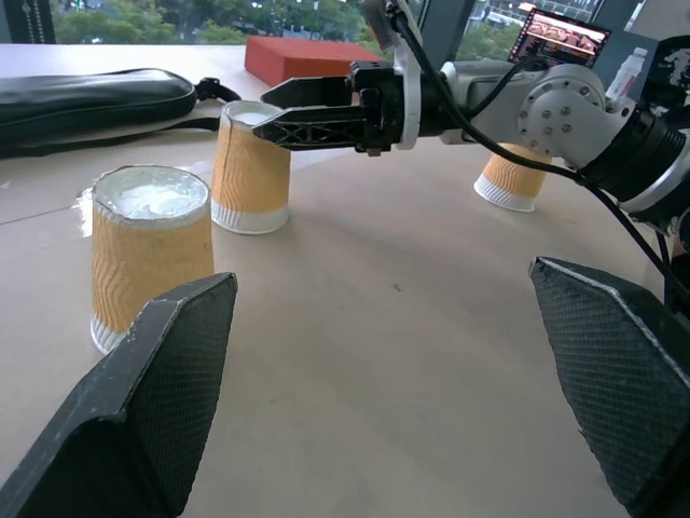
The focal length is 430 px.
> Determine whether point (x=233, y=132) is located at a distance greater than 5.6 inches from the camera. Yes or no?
Yes
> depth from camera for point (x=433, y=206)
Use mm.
437 millimeters, roughly.
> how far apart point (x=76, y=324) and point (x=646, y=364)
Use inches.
It comes to 9.6 inches.
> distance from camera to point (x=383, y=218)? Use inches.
The depth is 15.3 inches.
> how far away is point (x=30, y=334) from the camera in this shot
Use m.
0.208 meters.
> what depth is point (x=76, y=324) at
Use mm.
It's roughly 219 millimeters from the lens.
